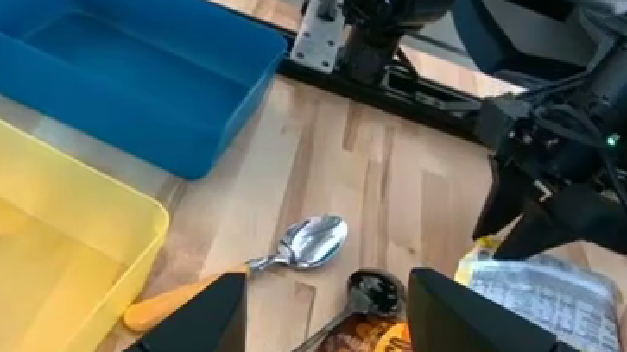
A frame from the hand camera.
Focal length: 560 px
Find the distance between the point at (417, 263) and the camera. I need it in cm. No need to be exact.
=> I'd say 49 centimetres.
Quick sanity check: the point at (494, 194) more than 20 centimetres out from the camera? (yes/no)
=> yes
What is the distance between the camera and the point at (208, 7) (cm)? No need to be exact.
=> It's about 57 centimetres away.
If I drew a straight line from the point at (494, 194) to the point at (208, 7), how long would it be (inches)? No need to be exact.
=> I get 13 inches.
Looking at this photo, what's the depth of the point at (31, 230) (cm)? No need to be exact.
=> It's 39 centimetres away.
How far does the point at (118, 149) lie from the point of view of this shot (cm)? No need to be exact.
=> The camera is 47 centimetres from the point at (118, 149).
